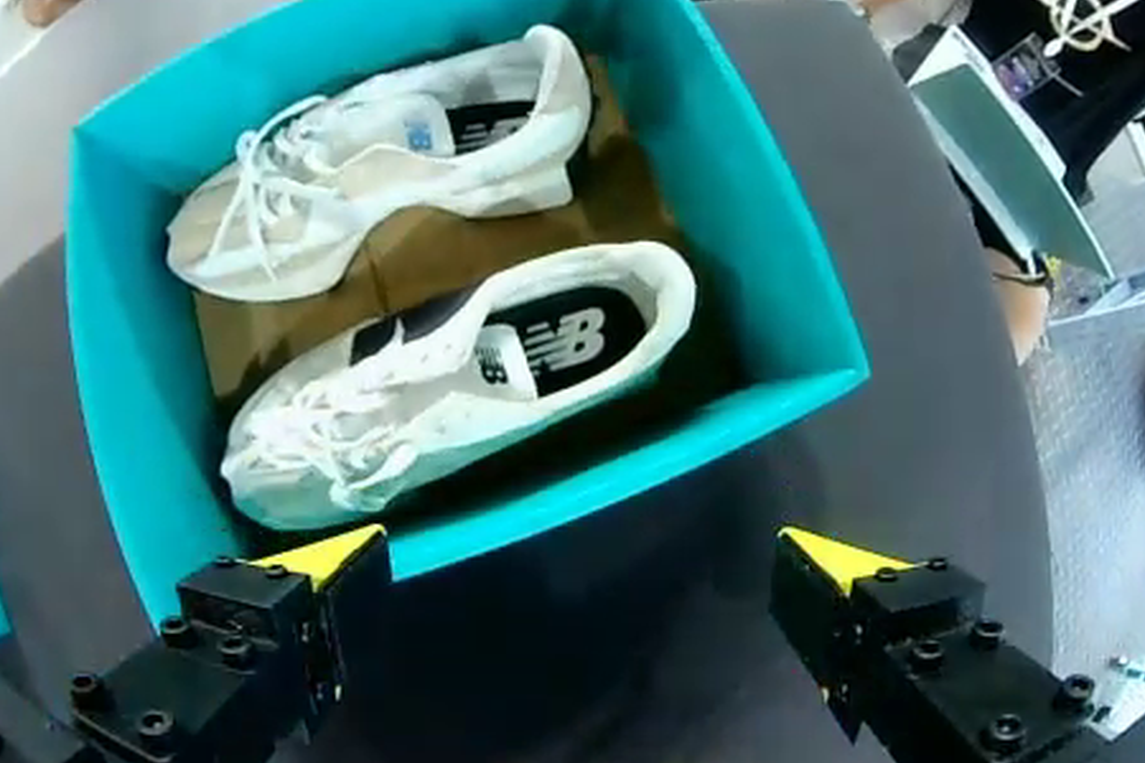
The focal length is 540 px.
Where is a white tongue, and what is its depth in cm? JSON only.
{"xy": [499, 372], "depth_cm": 24.4}
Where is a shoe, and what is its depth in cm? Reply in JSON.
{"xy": [471, 136], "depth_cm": 31.5}
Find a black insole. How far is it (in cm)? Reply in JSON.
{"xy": [578, 329], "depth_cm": 30.0}
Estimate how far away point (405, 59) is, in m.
0.312
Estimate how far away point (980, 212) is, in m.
0.710
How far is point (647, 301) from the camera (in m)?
0.258
